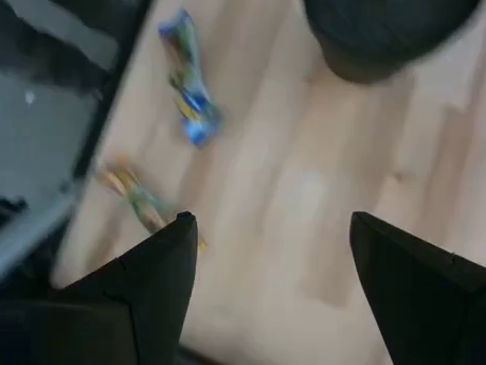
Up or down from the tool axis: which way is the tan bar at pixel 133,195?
down
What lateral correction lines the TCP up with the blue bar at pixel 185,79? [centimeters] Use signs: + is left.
7.0
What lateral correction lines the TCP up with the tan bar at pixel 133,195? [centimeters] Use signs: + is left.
12.2
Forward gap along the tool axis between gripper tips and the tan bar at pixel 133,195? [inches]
8.2
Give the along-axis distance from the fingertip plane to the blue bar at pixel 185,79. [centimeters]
23.4
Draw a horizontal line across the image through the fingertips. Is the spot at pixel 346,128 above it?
yes
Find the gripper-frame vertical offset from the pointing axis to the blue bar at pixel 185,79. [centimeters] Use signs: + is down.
-2.3
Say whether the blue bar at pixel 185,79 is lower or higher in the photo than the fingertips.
higher
